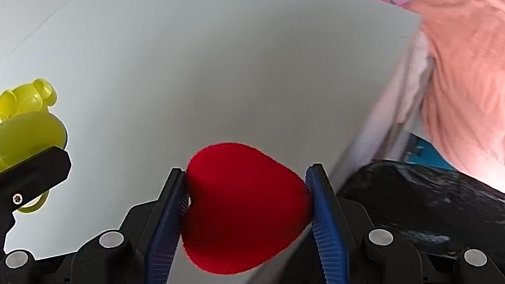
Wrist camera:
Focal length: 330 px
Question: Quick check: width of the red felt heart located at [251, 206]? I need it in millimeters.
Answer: Approximately 41 mm.

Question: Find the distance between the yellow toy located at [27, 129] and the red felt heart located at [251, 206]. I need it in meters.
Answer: Approximately 0.124 m.

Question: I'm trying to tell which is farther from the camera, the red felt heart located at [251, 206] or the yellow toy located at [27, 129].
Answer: The farther one is the yellow toy.

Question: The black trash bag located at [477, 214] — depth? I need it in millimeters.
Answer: I'd say 256 mm.

